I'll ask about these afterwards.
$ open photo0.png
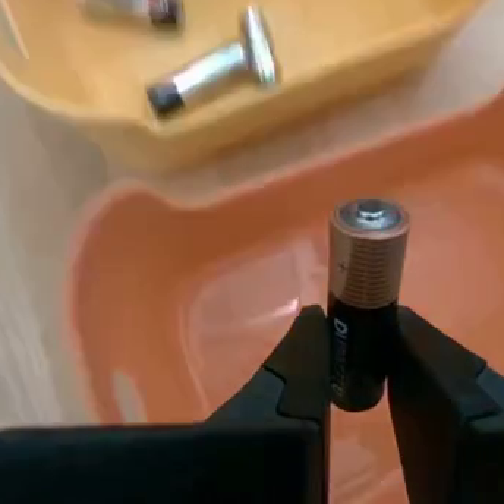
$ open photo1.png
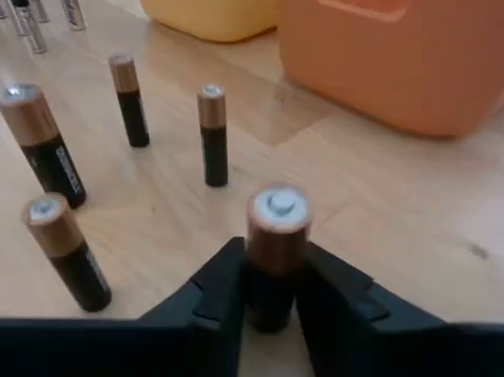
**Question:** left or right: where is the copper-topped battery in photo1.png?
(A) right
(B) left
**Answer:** (B)

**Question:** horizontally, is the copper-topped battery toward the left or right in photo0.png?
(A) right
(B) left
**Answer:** (A)

